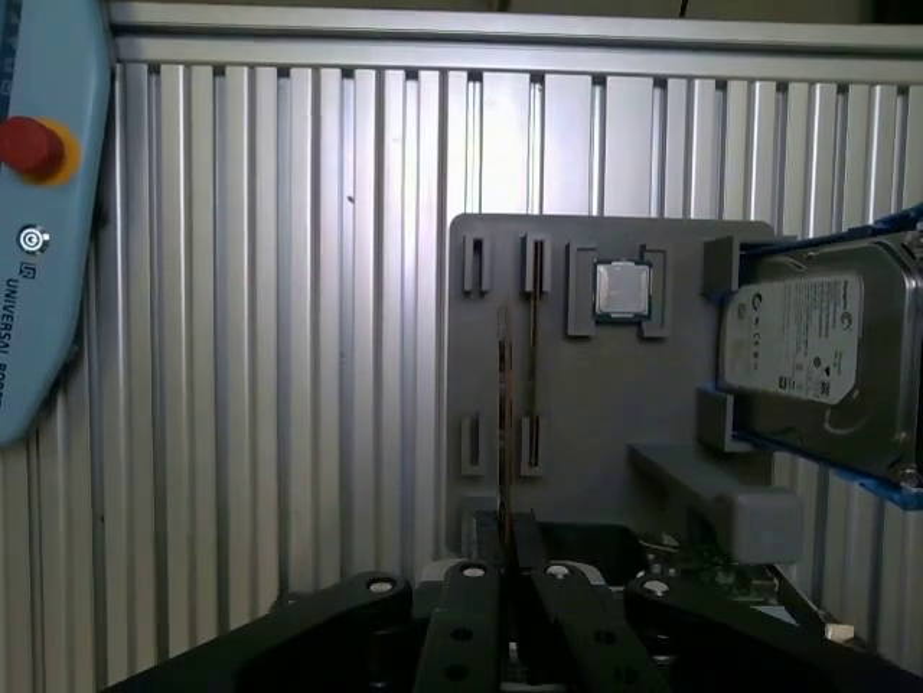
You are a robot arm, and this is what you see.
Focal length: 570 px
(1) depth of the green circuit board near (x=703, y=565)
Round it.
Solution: Roughly 31cm
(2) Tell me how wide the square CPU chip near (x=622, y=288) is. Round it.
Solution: Roughly 3cm
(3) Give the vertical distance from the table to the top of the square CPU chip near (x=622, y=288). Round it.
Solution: Roughly 2cm
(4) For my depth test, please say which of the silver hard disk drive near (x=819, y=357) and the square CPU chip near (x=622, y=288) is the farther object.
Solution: The square CPU chip
